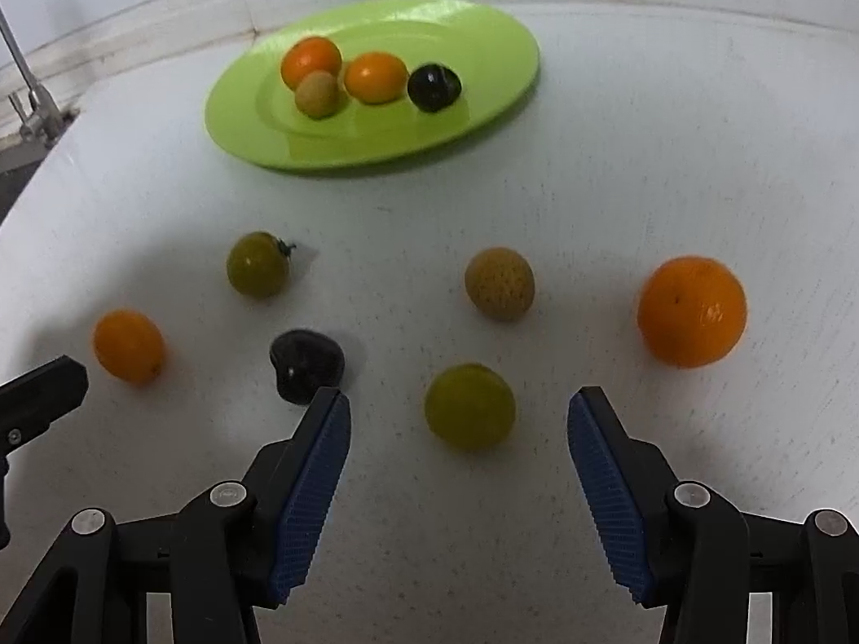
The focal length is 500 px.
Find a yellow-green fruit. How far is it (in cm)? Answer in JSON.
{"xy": [467, 402], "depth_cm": 15.1}
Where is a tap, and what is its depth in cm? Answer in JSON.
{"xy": [46, 122], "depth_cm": 35.6}
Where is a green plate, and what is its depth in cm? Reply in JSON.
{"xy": [254, 119], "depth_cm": 28.7}
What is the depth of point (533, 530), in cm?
14.2
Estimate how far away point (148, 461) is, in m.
0.161
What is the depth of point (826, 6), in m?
0.369
